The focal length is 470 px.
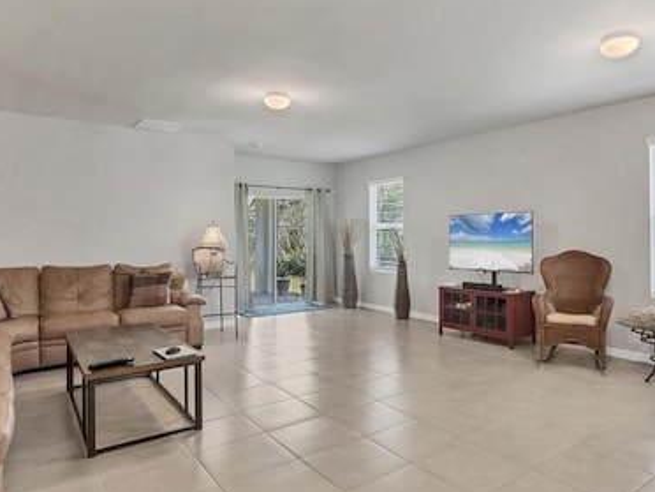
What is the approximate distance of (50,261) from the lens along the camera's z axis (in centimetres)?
572

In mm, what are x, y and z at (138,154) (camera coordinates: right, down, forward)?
(-2288, -1149, 6149)

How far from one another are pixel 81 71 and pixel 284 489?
11.5ft

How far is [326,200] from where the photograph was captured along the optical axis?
8.56 m

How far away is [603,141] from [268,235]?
557 centimetres

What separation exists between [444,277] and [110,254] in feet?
13.9

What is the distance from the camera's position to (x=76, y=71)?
13.1 ft

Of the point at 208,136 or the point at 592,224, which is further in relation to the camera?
the point at 208,136

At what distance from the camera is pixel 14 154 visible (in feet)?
18.1

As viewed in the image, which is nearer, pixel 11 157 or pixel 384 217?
pixel 11 157

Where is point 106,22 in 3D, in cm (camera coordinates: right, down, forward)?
(-133, -138, 304)

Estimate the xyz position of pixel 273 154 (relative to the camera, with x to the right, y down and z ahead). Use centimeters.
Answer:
(-81, -148, 766)

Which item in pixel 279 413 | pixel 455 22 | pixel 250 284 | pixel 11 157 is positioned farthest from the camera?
pixel 250 284

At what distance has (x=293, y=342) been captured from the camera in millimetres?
5515

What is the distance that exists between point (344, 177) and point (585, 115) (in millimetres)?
4588

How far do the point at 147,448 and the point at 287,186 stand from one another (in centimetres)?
573

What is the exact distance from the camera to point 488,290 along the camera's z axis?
530 centimetres

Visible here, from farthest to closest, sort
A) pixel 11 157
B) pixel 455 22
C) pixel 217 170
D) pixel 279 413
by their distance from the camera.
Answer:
pixel 217 170, pixel 11 157, pixel 279 413, pixel 455 22

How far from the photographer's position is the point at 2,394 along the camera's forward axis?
2693mm

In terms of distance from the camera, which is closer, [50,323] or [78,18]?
[78,18]

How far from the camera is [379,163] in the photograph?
25.0 ft

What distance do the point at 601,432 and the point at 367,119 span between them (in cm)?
377

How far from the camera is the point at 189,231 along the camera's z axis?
6512 millimetres
